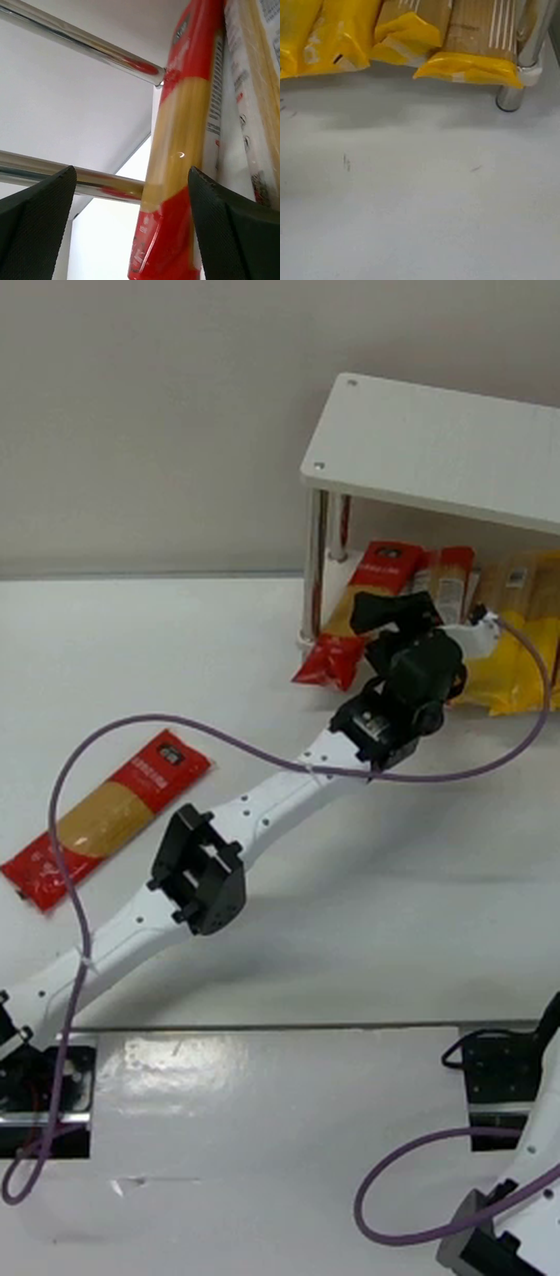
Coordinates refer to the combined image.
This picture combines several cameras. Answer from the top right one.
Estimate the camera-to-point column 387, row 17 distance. 41.7 centimeters
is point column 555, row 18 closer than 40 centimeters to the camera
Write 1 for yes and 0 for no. 0
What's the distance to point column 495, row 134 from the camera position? 49.7 centimeters
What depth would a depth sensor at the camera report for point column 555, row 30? 60.9 centimeters
